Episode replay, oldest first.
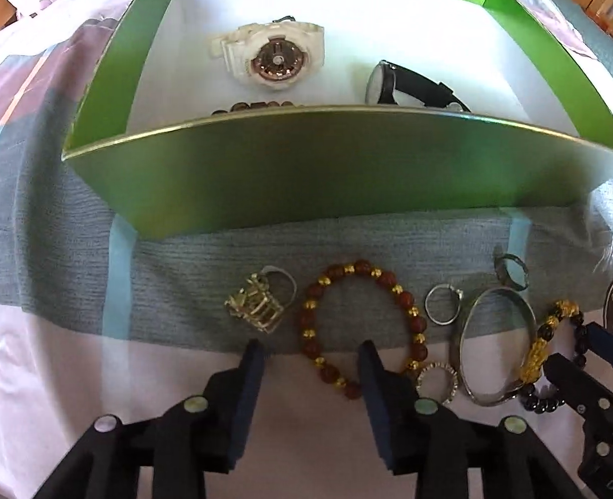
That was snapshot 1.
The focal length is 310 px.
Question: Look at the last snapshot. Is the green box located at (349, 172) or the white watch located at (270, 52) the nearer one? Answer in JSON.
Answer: {"value": "green box"}

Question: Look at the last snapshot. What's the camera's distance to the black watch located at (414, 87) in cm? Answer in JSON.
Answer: {"value_cm": 16.5}

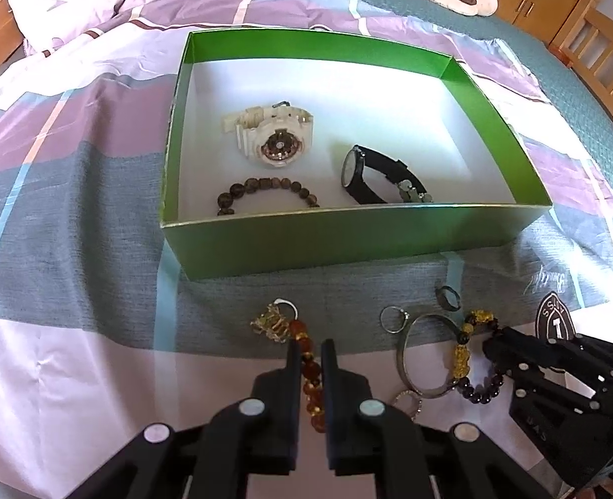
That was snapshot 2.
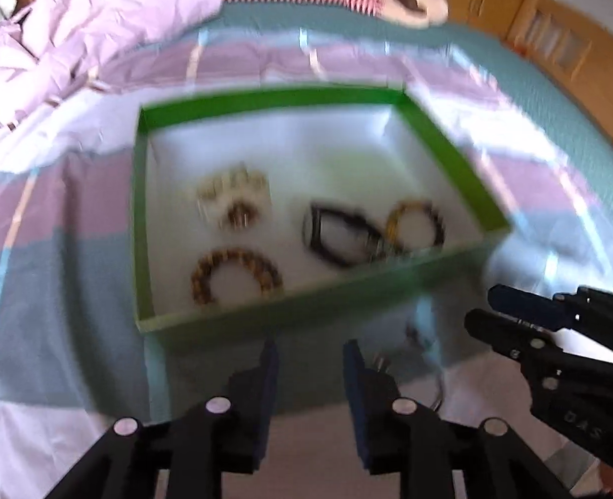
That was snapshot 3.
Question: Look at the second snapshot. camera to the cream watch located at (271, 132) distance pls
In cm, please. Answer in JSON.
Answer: {"value_cm": 21.2}

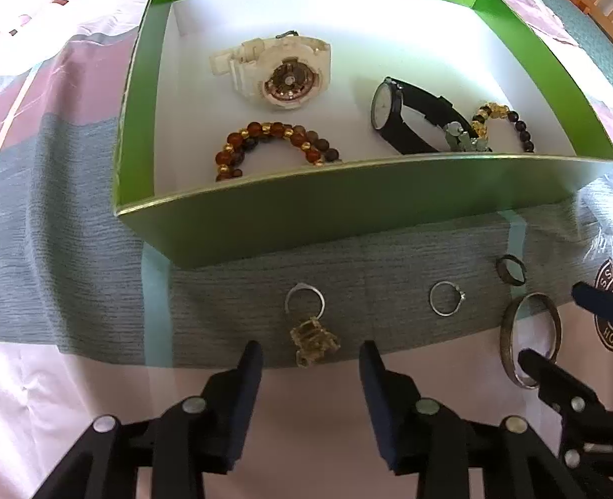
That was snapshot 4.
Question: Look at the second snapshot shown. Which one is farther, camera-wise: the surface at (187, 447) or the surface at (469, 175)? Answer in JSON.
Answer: {"value": "surface at (469, 175)"}

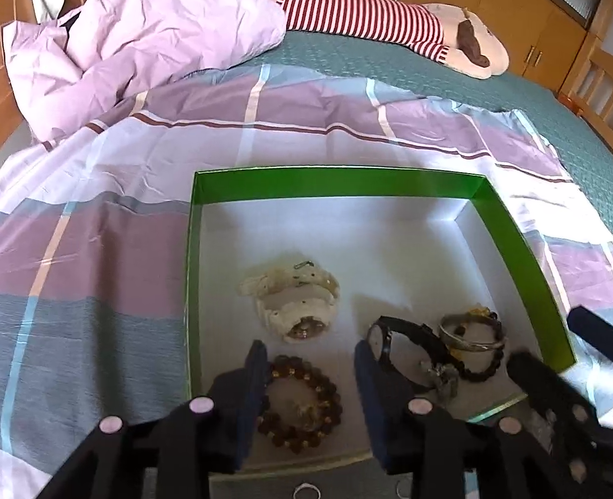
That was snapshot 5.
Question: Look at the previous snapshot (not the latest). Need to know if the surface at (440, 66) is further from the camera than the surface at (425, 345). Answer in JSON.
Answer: {"value": true}

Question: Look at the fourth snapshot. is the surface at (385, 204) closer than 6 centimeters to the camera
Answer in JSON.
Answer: {"value": false}

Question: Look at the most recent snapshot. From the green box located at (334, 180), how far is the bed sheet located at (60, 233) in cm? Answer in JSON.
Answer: {"value_cm": 29.4}

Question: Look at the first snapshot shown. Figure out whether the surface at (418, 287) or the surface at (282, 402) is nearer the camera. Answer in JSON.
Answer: {"value": "surface at (282, 402)"}

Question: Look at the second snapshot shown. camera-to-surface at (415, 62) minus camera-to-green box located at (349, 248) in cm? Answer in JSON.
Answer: {"value_cm": 8.7}

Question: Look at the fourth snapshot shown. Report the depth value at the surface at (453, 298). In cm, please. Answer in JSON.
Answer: {"value_cm": 15.3}

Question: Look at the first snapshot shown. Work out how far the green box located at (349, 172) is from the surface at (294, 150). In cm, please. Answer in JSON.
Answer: {"value_cm": 2.5}

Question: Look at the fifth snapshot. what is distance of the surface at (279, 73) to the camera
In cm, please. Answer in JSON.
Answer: {"value_cm": 47.0}

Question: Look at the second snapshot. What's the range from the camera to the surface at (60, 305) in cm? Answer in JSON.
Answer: {"value_cm": 16.5}

